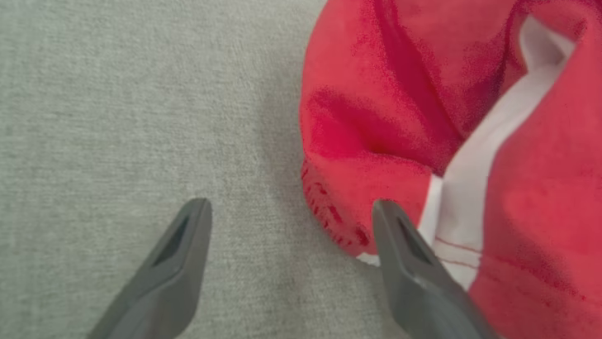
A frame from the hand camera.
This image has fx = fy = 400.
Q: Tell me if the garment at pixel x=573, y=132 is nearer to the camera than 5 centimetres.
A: no
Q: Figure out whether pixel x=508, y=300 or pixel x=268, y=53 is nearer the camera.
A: Pixel x=508, y=300 is nearer the lens.
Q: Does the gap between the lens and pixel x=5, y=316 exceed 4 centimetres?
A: yes
